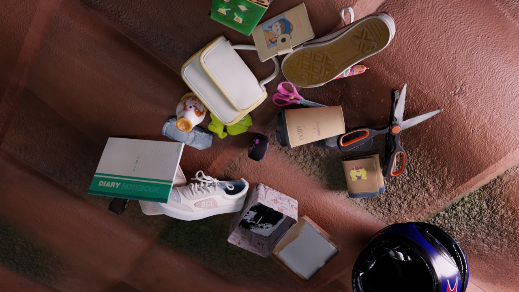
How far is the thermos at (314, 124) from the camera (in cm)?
80.6
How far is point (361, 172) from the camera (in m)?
0.886
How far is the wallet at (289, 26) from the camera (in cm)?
71.5
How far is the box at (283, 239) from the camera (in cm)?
98.7
